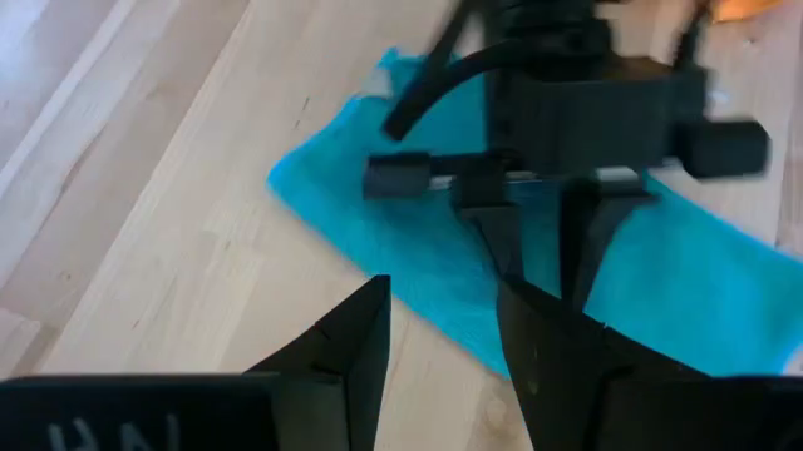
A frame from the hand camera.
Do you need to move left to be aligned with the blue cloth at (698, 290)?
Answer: No.
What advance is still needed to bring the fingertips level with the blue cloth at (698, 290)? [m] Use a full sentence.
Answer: In the gripper's forward direction, the gap from the tips to the blue cloth at (698, 290) measures 0.11 m.
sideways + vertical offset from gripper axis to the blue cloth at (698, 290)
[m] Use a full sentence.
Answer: The sideways and vertical offset from the gripper's axis to the blue cloth at (698, 290) is 0.16 m right and 0.06 m down.
